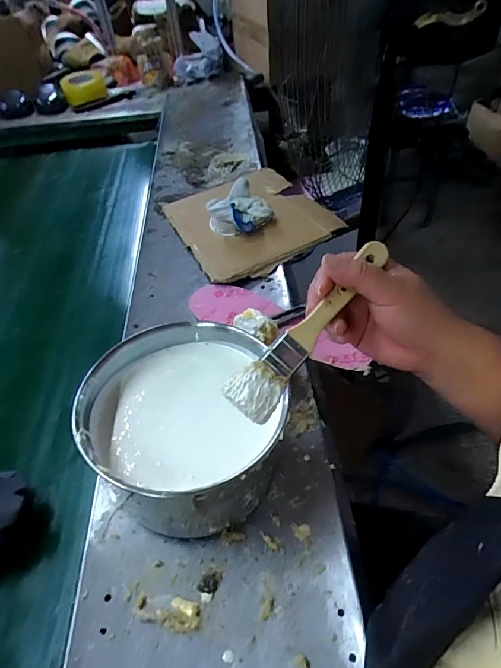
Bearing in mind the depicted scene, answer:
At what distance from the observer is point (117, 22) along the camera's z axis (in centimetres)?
211.6

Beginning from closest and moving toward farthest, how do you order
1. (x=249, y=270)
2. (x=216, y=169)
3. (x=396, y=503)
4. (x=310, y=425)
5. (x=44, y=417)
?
(x=310, y=425)
(x=44, y=417)
(x=249, y=270)
(x=216, y=169)
(x=396, y=503)

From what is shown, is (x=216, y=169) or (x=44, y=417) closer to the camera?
(x=44, y=417)

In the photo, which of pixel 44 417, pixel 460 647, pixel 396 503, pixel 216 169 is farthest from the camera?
pixel 396 503

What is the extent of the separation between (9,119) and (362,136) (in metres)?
1.156

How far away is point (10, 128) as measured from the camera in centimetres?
137.0

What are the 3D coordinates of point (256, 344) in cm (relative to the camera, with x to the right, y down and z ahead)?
(0.5, 1.0, 39.5)

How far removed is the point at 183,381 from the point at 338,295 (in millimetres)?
173

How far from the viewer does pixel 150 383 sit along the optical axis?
0.394m

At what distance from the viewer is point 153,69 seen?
1.450m

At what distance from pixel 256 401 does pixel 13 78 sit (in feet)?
5.211

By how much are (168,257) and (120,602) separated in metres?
0.489

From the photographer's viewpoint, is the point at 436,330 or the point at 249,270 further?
the point at 249,270

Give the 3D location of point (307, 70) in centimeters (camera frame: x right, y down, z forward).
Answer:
(12.7, -58.4, 91.8)

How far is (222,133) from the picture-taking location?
1.102 m

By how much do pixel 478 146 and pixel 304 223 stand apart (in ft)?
6.562

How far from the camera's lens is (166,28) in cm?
202.3

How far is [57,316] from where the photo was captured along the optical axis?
67.4 cm

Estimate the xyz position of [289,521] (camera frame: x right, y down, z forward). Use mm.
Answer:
(36, 170, 377)

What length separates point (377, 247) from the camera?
1.022ft

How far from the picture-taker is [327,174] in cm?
148.9

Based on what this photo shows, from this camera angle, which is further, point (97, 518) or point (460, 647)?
point (97, 518)

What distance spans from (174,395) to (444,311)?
239mm
